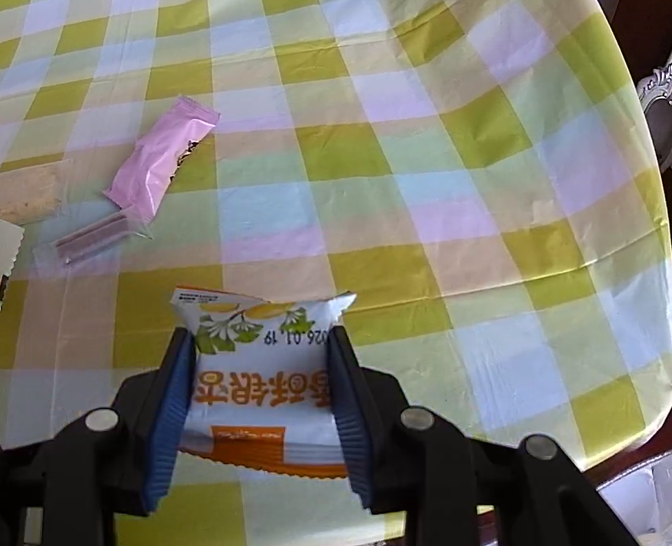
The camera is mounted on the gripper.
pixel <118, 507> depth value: 62 millimetres
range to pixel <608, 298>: 235 millimetres
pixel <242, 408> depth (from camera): 105 millimetres
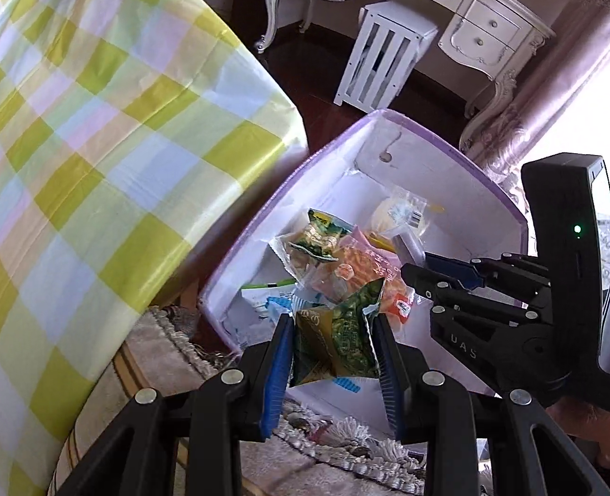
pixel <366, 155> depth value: 382 millimetres
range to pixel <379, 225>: 333 millimetres
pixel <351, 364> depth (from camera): 108 millimetres
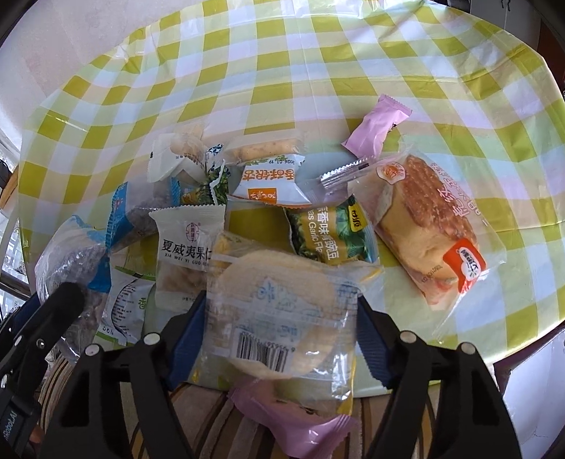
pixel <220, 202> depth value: 148 millimetres
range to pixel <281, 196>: 157 millimetres
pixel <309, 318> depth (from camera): 93 millimetres
